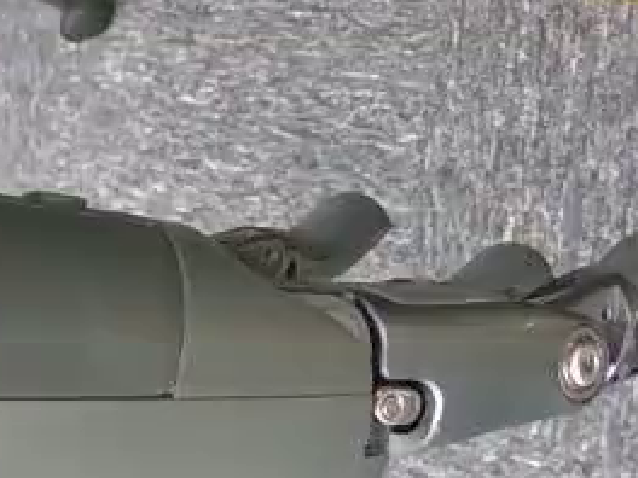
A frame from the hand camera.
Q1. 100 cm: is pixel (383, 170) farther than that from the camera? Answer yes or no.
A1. no

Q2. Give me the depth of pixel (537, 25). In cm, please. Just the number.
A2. 62.9

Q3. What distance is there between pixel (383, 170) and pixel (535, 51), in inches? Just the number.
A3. 5.9

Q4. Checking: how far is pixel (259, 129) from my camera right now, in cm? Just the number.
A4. 82.3

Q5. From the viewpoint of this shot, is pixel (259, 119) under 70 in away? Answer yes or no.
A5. yes

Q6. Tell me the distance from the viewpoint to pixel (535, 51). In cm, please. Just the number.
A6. 63.3

